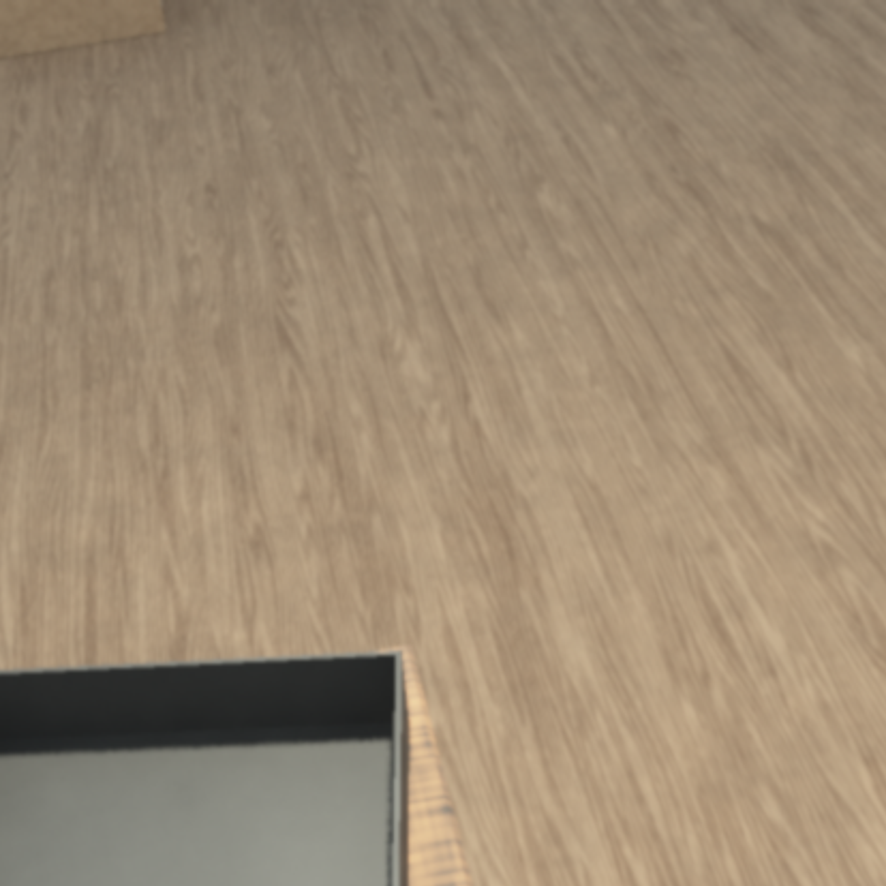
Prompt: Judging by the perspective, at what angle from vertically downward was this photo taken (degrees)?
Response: roughly 55 deg

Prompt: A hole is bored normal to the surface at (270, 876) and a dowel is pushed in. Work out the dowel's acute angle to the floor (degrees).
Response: roughly 90 deg

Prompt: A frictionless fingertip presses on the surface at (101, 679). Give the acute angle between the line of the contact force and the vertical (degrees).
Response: roughly 88 deg

